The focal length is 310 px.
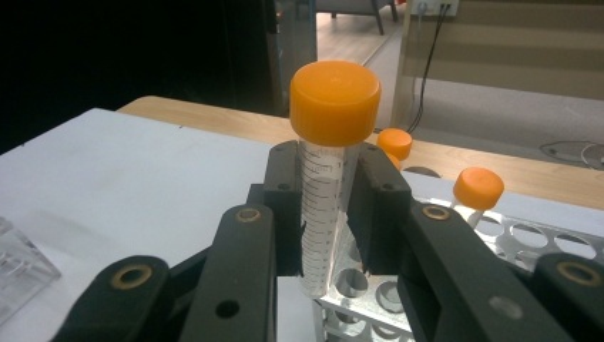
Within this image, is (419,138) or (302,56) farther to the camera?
(302,56)

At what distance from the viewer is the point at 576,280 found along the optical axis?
0.053m

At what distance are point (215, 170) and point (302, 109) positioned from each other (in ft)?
1.111

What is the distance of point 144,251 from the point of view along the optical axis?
0.957 ft

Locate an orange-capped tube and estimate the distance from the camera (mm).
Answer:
(328, 177), 74 mm

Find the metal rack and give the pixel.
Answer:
[514,242]

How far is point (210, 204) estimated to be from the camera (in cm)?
33.6

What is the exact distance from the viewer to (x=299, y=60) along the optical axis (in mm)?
1825

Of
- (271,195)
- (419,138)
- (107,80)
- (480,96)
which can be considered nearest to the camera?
(271,195)

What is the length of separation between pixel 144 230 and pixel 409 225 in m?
0.307

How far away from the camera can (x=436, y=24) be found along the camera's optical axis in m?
1.243

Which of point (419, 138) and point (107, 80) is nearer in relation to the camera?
point (107, 80)

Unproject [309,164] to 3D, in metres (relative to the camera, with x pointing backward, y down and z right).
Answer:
(-0.073, -0.001, 0.002)

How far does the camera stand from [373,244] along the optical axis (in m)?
0.078

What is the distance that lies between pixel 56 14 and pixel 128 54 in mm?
270

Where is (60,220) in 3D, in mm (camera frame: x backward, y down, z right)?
(-331, 53, -260)

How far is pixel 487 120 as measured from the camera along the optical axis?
5.762ft

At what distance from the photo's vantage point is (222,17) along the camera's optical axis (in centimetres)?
129.8
